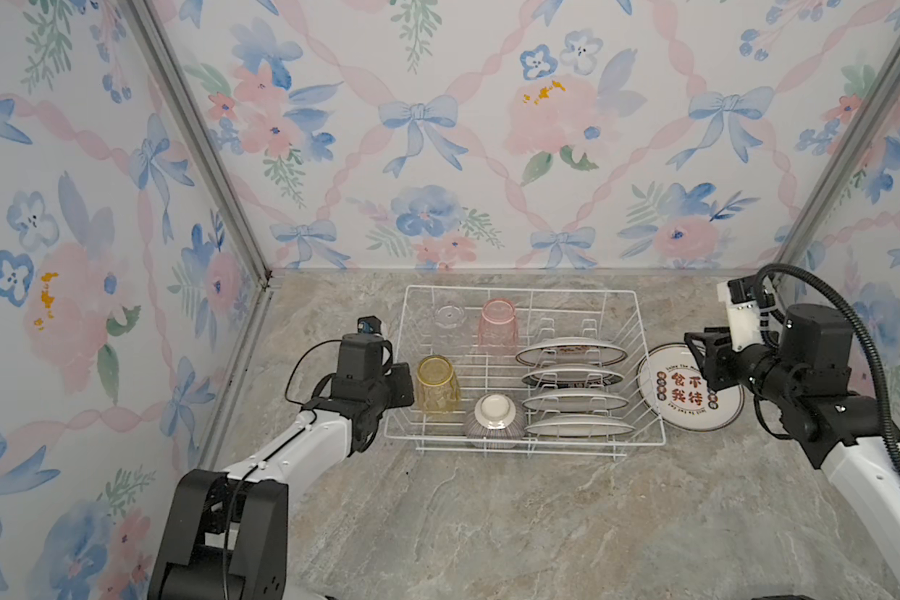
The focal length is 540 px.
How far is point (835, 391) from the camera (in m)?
0.59
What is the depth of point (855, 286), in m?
1.02
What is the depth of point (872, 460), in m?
0.51
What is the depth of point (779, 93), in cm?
94.2
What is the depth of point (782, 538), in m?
0.86
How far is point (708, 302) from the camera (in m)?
1.18
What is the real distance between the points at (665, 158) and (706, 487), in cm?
61.3
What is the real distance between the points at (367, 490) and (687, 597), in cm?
52.9
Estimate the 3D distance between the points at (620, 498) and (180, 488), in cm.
67.1
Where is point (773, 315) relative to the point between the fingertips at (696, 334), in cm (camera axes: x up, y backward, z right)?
2.5, 14.0, 3.9
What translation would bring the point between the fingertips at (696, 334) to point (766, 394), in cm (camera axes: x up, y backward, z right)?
-7.0, 14.6, 2.8
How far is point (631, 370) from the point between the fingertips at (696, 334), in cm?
20.7
